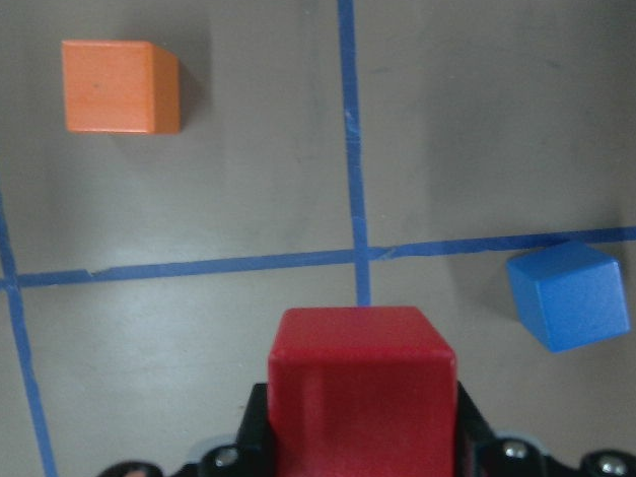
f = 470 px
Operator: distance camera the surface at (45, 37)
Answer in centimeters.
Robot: 29.7 cm
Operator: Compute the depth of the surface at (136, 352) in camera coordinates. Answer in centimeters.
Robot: 34.2 cm
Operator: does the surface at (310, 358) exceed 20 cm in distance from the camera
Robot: No
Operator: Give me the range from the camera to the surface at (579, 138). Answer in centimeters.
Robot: 30.7 cm
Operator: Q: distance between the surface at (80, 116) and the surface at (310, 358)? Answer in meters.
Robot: 0.211 m
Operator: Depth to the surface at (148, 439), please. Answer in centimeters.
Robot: 35.7 cm
